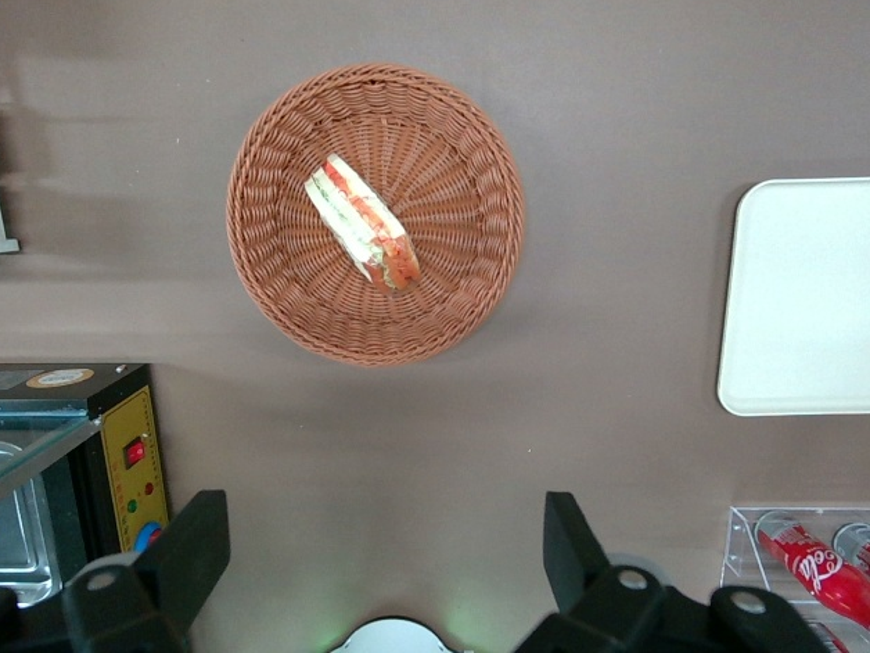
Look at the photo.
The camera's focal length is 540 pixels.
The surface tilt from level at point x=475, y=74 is 0°.
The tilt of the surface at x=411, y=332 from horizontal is 57°.
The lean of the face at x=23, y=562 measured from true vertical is 85°.
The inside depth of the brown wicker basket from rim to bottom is 4.7 cm.
